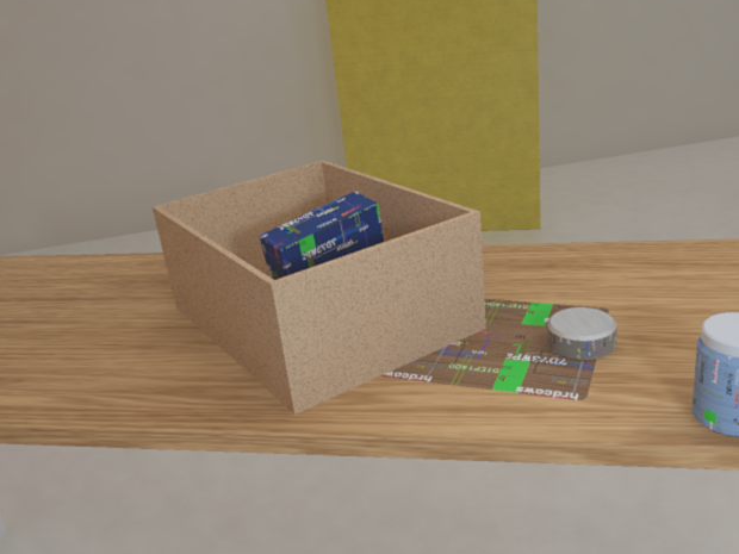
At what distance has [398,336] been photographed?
94.7cm

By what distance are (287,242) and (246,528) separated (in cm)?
105.4

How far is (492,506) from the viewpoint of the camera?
1780 millimetres

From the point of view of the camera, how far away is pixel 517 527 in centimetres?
171.0

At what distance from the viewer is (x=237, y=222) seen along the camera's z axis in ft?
3.980

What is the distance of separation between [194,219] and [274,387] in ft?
1.213

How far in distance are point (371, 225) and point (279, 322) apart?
27.4 cm

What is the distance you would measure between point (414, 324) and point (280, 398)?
0.191 meters

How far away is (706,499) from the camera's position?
1.723 m

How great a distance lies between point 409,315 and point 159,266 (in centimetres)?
61.7

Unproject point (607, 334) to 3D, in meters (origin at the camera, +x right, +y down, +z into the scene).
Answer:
(0.291, 0.070, 0.918)

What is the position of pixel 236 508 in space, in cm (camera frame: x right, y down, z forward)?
(-33.2, 57.7, 187.8)

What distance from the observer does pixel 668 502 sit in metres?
1.729

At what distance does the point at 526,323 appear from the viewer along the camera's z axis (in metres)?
1.032

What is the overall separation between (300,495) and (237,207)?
3.138ft

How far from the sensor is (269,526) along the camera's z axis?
1.806m

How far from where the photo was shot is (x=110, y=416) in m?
0.932

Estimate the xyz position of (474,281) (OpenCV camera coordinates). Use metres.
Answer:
(0.140, 0.006, 0.994)
